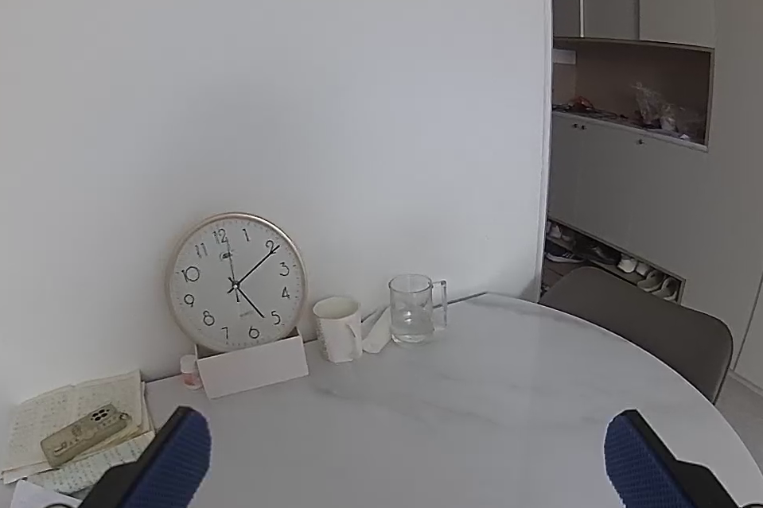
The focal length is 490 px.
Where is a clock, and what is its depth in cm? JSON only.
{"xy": [236, 274], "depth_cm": 86.0}
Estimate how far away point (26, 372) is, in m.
0.75
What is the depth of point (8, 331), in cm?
70.9
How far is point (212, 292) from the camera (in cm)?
85.3
